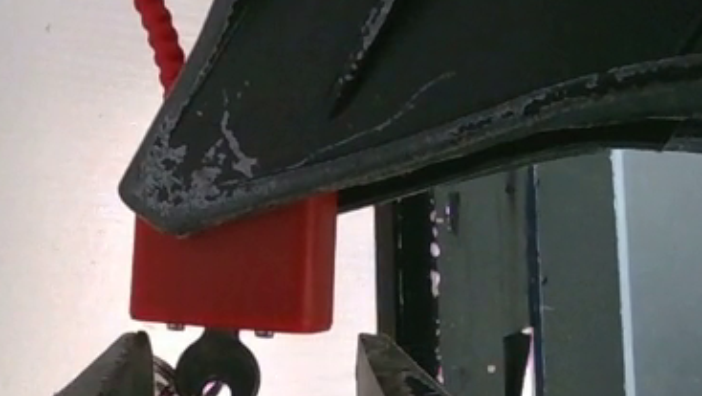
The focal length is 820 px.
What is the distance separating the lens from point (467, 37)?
118 mm

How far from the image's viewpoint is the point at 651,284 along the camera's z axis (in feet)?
1.455

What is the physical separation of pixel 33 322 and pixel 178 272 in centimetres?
15.3

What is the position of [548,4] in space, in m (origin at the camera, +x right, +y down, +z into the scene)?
(0.026, -0.026, 0.116)

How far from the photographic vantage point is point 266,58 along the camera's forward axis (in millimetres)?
125

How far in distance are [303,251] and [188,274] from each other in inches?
0.79

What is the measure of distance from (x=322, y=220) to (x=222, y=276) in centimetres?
1.9

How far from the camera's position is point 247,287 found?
13.1 centimetres

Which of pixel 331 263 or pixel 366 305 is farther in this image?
pixel 366 305

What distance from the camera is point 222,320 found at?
0.132 m

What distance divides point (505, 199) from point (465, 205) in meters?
0.025

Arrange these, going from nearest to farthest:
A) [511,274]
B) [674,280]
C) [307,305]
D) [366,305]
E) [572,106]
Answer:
1. [572,106]
2. [307,305]
3. [366,305]
4. [511,274]
5. [674,280]

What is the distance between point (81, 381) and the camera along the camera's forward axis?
11.3 centimetres

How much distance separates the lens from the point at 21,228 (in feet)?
0.868

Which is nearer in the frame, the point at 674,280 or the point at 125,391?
the point at 125,391

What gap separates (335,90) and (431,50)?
15 millimetres

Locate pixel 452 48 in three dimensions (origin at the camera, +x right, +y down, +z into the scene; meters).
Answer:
(0.014, -0.021, 0.119)

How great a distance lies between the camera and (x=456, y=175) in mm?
146

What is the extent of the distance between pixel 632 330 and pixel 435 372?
5.03 inches

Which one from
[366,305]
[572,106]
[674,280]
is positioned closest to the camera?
[572,106]

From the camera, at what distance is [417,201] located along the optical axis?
1.211 ft

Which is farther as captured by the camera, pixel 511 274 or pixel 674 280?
pixel 674 280

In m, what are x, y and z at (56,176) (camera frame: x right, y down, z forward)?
(-0.101, -0.007, 0.274)
